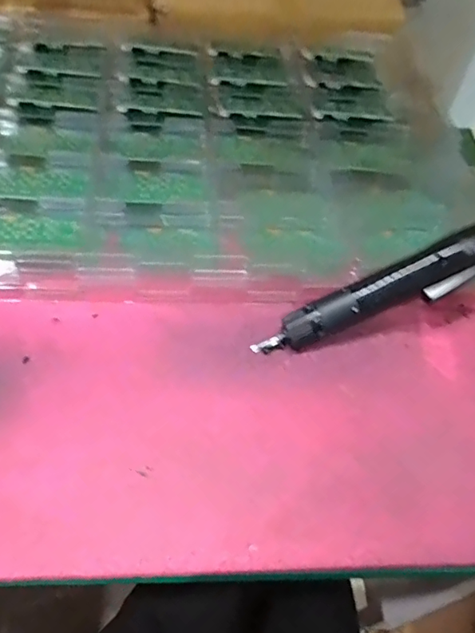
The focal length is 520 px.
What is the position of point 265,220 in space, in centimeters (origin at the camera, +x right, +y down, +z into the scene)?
(2.7, -9.1, 55.6)

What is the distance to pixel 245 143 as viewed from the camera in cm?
62.6

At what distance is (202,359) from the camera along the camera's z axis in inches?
17.80

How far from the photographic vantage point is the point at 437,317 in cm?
51.0

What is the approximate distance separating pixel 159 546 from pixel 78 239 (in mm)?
295

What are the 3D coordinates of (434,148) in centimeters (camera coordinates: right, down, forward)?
(21.6, -17.8, 63.0)

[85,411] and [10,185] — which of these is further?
[10,185]

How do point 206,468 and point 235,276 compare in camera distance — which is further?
point 235,276

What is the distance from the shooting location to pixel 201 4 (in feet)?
3.996

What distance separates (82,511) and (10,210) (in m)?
0.301

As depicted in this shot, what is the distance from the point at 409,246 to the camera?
0.547m

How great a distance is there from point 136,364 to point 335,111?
0.411 meters

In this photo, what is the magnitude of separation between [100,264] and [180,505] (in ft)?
0.740

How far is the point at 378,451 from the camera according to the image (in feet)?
1.348

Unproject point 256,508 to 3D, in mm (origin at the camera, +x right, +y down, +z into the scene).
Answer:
(14, 144, 373)

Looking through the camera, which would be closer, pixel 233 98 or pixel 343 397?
pixel 343 397

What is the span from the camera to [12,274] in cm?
46.4

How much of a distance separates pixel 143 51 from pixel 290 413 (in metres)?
0.534

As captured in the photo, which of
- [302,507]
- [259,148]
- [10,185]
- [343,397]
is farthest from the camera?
[259,148]

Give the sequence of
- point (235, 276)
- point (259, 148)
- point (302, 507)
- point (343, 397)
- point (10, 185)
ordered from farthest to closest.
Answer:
point (259, 148)
point (10, 185)
point (235, 276)
point (343, 397)
point (302, 507)

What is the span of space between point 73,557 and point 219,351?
0.208 metres

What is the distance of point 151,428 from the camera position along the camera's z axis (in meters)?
0.404

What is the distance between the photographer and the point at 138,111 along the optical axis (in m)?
0.643
